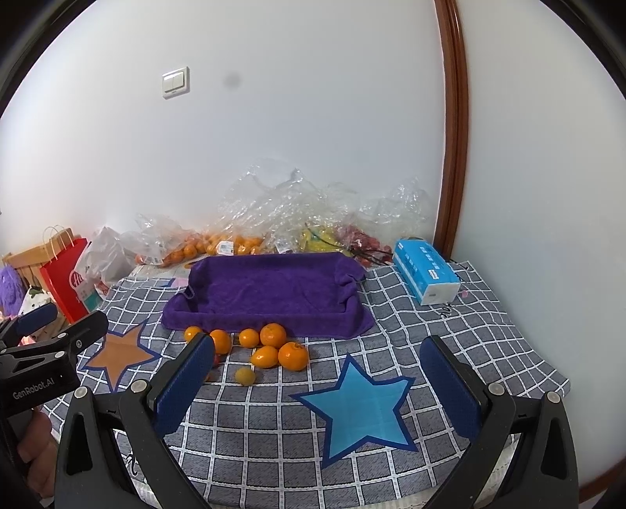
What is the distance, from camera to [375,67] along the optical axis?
1.545ft

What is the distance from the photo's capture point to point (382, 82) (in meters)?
0.496

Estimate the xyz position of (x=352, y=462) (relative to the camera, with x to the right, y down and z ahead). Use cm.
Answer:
(4.1, 22.7, 21.1)

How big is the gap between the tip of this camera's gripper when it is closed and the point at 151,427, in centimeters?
9.8

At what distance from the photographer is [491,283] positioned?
504mm

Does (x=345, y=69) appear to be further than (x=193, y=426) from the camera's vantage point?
Yes

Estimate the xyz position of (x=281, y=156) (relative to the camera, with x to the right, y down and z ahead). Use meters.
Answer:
(-0.097, -0.294, 0.594)

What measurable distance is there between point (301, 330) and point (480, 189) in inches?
22.71

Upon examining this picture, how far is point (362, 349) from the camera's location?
1.149 feet

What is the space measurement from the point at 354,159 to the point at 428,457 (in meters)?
0.666

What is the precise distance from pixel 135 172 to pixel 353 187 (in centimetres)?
68.5

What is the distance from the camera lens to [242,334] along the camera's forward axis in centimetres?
36.2

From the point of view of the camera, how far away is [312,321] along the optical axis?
38.1cm

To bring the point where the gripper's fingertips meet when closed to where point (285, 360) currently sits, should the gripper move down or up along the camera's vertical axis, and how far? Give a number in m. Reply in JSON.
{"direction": "down", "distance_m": 0.094}

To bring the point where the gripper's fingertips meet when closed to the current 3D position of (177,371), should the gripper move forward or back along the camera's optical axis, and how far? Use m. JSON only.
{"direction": "back", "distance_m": 0.055}

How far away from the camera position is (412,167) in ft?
2.048

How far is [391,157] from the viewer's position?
608 millimetres

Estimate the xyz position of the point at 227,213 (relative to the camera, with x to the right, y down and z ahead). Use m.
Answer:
(-0.239, -0.141, 0.602)

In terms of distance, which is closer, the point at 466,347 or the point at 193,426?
the point at 193,426

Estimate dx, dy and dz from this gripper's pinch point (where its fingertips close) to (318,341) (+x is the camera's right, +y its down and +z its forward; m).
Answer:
(0.000, 0.084, 0.249)

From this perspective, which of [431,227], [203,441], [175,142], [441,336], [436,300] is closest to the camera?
[203,441]

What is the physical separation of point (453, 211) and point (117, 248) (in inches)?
42.12

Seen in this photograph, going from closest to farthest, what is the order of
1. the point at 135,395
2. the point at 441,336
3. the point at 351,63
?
1. the point at 135,395
2. the point at 441,336
3. the point at 351,63

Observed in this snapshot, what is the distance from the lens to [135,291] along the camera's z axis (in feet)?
1.531

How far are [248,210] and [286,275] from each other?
218mm

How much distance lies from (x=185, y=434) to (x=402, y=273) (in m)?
0.500
